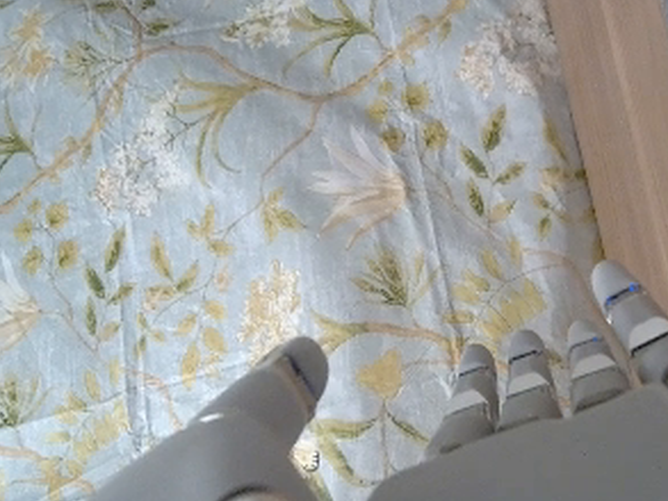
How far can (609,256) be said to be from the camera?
1.412ft

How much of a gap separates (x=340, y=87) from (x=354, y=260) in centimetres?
19.5

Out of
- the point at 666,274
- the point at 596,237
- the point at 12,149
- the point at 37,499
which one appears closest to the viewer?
the point at 666,274

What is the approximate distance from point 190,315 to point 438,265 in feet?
0.860

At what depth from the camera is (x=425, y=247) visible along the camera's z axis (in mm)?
490

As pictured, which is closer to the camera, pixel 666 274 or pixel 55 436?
pixel 666 274

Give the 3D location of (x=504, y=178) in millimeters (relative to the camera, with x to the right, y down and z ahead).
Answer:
(173, -67, 493)

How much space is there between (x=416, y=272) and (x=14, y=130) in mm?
540

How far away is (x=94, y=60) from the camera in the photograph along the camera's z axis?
0.710 m

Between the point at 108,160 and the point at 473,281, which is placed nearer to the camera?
the point at 473,281

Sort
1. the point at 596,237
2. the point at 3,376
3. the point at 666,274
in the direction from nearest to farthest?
the point at 666,274, the point at 596,237, the point at 3,376

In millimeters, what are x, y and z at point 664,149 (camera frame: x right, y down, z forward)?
(198, -58, 275)

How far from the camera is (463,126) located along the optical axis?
0.526 metres

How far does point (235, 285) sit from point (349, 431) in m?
0.186

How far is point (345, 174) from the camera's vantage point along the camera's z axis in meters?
0.541

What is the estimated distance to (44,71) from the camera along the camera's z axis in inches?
29.10

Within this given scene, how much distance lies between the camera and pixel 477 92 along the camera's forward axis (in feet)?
1.741

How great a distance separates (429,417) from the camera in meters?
0.432

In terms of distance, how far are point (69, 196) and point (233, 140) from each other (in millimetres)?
216

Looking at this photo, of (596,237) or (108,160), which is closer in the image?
(596,237)

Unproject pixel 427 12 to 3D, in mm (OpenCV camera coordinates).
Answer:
(108, -242, 576)

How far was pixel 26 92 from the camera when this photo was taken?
745 mm

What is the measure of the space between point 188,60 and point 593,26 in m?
0.459
